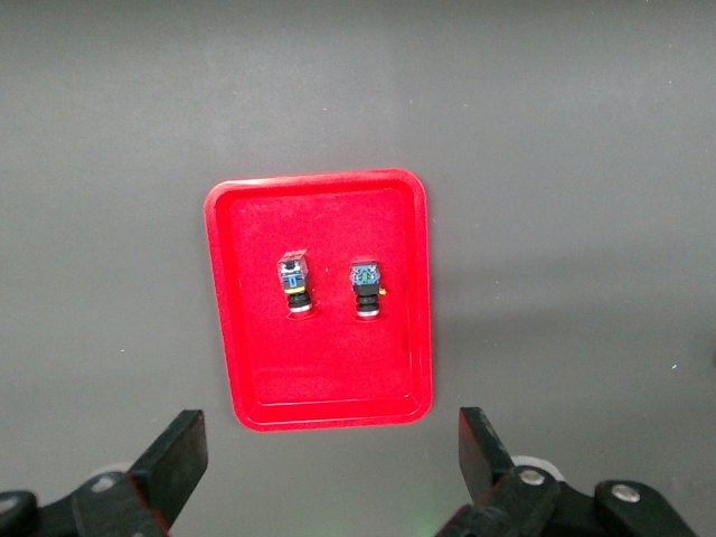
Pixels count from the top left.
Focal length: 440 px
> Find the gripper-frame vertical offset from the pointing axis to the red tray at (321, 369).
down by 106 mm
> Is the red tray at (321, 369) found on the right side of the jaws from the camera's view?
no
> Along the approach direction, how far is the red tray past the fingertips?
roughly 417 mm
